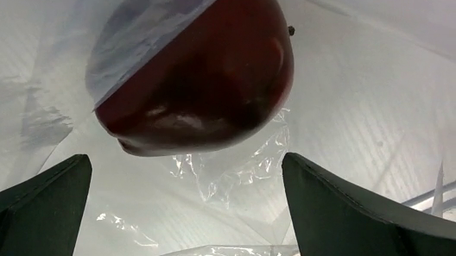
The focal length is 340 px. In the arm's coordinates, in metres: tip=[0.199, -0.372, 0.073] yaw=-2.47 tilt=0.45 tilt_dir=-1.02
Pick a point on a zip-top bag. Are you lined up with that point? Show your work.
Zip-top bag: at (7, 43)
Where the gripper would land: (185, 151)
Offset right in the image ≈ -0.093 m
Offset up in the image ≈ 0.043 m
Image right, in the arm's axes = (cos(yaw), sin(yaw)) = (cos(-2.47), sin(-2.47)) = (-0.783, -0.622)
Image up, in the arm's axes = (-sin(yaw), cos(yaw)) = (0.622, -0.783)
Move = offset right × image right + offset up × image up = -0.093 × (-0.783, -0.622) + 0.043 × (0.622, -0.783) = (0.100, 0.024) m
Goal = tip + move = (0.199, -0.372) + (0.100, 0.024) = (0.299, -0.348) m
Length of the move = √(0.100² + 0.024²) = 0.103 m
Lined up (within 0.02 m)? 0.103 ≥ 0.02, so no
